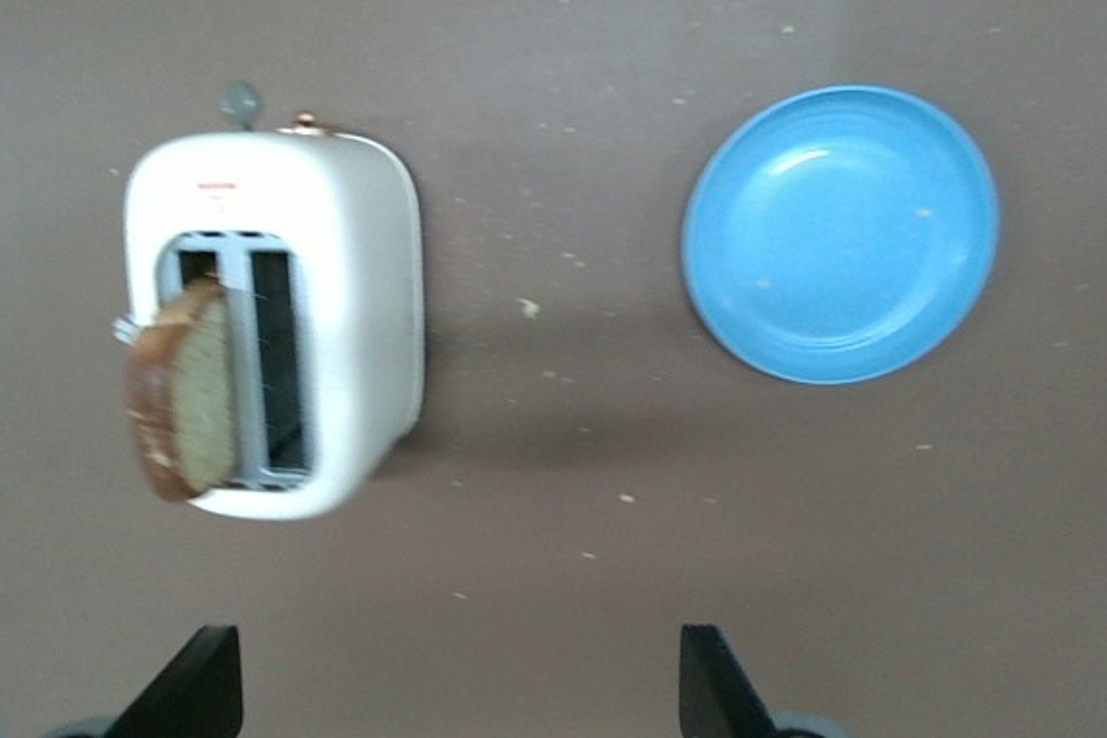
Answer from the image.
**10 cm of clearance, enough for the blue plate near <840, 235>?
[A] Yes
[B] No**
B

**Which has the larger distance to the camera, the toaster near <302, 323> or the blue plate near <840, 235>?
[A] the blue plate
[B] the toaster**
A

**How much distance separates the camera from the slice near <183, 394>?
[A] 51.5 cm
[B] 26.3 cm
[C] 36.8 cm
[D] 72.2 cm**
C

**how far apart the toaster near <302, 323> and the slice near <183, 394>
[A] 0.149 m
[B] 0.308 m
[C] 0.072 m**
C

